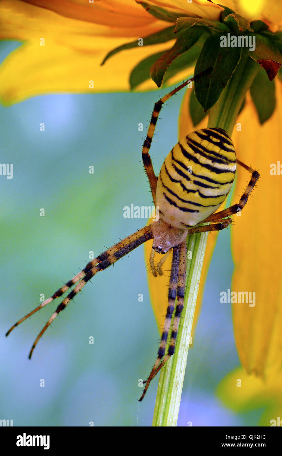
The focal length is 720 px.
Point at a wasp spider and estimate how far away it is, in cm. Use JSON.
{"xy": [176, 218], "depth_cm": 7.9}
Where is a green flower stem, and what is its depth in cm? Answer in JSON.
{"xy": [198, 249], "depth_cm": 7.1}
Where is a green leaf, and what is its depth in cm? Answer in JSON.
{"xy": [218, 72], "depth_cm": 7.1}
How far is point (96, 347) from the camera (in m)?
0.104
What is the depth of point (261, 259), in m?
0.086
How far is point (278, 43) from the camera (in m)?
0.073
